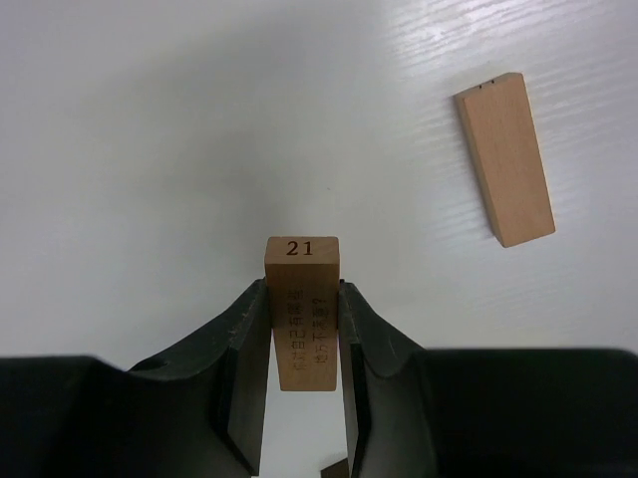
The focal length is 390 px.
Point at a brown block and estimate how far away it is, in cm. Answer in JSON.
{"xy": [494, 112], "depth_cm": 16.0}
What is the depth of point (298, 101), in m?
0.177
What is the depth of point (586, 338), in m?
0.220
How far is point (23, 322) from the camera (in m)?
0.249
